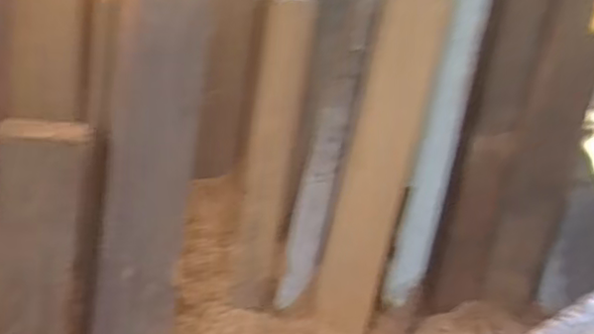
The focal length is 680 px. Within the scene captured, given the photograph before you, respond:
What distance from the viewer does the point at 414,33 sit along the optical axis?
1181 mm

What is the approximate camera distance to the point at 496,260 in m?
1.446

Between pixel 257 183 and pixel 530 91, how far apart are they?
541mm

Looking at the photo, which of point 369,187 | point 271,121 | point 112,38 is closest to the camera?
point 112,38

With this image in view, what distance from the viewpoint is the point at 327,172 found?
128.2cm

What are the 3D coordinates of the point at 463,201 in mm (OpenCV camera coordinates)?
(344, 71, 1426)

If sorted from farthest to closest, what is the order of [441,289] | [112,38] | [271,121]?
1. [441,289]
2. [271,121]
3. [112,38]

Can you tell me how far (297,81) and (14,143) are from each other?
18.27 inches

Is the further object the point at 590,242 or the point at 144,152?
the point at 590,242

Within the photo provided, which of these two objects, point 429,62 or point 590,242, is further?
point 590,242

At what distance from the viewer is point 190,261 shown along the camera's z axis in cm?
117.5

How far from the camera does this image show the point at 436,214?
1304mm

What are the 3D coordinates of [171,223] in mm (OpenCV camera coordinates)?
(-192, 86, 1039)

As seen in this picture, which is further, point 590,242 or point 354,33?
point 590,242

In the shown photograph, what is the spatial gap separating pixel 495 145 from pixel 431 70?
0.880 feet

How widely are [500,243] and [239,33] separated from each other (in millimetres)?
715

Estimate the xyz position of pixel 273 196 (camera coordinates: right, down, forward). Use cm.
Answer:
(-4.3, 5.4, 123.3)

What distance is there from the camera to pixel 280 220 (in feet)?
4.189

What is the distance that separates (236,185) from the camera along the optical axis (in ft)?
3.855

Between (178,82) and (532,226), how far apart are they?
0.823 m

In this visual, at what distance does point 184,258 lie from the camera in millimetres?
1161

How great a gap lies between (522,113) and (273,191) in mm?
501

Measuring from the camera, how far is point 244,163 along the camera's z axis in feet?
3.820
